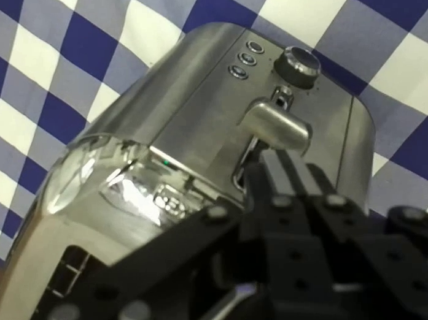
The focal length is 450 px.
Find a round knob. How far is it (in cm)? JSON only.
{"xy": [298, 67], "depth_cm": 26.3}
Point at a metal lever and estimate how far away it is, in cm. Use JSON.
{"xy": [279, 126], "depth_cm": 22.4}
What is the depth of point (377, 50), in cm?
29.9
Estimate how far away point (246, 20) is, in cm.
32.1
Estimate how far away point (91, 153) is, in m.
0.202
